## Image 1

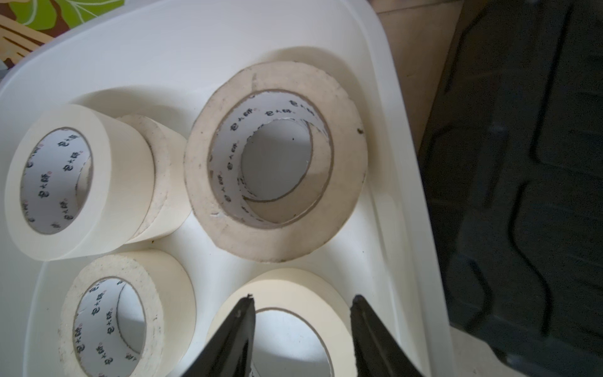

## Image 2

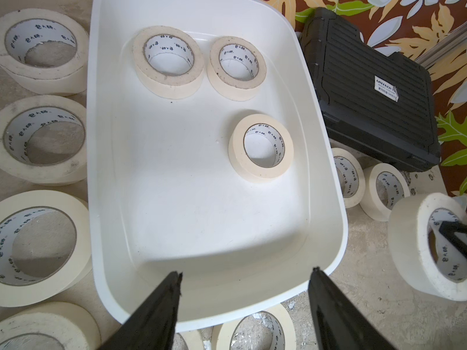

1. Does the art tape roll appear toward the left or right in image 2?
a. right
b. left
b. left
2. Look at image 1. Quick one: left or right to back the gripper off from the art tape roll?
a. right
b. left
a. right
